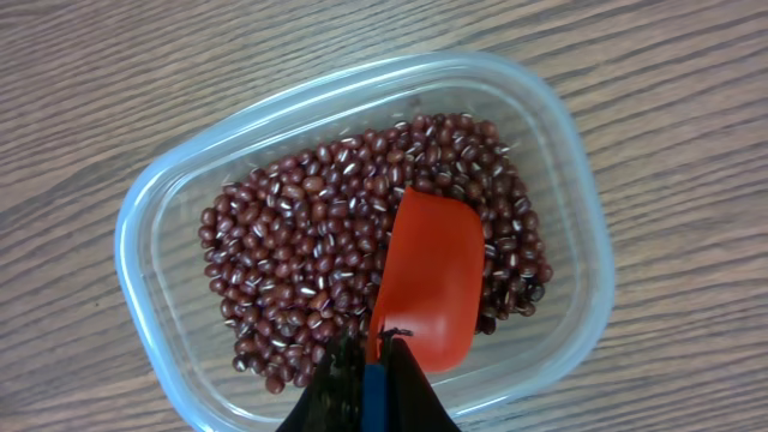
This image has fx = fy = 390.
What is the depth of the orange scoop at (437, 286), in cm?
12.7
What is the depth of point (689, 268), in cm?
19.0
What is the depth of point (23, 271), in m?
0.215
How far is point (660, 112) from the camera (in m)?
0.183
